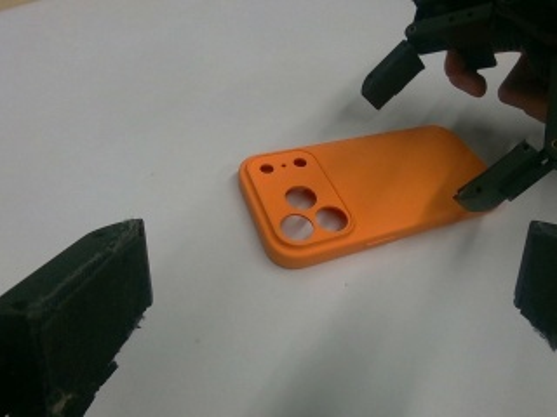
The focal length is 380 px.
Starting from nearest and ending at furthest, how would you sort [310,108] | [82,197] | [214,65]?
[82,197], [310,108], [214,65]

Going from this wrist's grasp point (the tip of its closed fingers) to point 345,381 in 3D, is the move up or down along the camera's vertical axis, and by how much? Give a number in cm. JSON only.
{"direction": "down", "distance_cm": 6.4}

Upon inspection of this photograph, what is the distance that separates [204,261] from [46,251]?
0.07m

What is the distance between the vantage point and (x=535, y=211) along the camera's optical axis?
22.7 centimetres

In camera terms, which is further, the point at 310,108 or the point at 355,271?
the point at 310,108

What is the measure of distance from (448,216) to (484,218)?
0.107 feet

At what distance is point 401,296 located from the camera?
0.18 meters

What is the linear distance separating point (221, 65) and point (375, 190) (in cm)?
17.3

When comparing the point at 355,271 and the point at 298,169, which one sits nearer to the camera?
the point at 355,271

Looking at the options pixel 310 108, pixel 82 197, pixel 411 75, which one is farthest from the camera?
pixel 310 108

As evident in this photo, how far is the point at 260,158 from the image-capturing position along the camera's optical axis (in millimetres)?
217

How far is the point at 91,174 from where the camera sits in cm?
21.8

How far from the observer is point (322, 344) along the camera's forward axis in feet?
0.54

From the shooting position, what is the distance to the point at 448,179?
0.729 feet

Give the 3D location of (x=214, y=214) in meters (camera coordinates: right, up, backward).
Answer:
(-0.034, -0.003, -0.206)

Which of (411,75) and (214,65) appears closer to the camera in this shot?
(411,75)

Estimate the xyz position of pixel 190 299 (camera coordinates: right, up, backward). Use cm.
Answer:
(-4.0, -4.1, -17.4)

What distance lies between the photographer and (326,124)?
266 mm

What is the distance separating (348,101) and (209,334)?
0.20m

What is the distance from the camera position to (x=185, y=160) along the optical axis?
0.759 ft

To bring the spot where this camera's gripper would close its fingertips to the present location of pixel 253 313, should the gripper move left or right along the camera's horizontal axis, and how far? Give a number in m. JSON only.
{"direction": "left", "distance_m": 0.027}

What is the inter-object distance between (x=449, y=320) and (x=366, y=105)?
17.3 cm

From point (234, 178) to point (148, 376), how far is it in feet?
0.38

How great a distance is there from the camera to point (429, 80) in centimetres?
31.7

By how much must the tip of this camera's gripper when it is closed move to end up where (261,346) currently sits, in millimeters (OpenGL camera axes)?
(-23, -52, -49)

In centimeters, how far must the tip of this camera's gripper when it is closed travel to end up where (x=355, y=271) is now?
8.4

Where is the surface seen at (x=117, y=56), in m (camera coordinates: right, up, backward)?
(-0.126, 0.120, -0.303)
